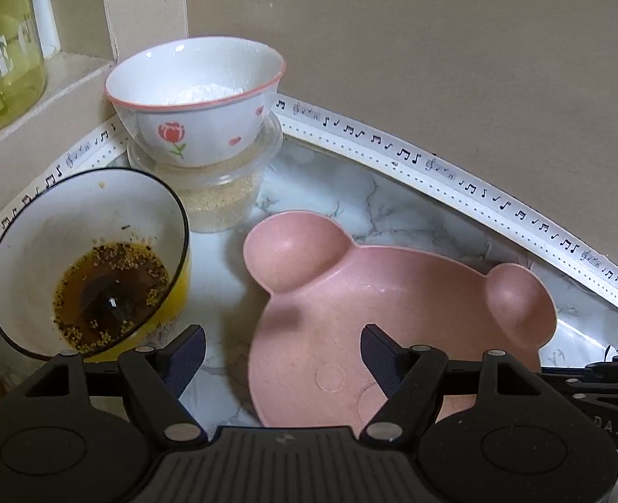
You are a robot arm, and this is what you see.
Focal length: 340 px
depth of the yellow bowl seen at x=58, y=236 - 19 centimetres
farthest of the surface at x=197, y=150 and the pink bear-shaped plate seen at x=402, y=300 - the pink bear-shaped plate seen at x=402, y=300
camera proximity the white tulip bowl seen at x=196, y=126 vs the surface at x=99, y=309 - the white tulip bowl seen at x=196, y=126
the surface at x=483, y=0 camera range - 14 centimetres
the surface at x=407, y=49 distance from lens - 19 centimetres
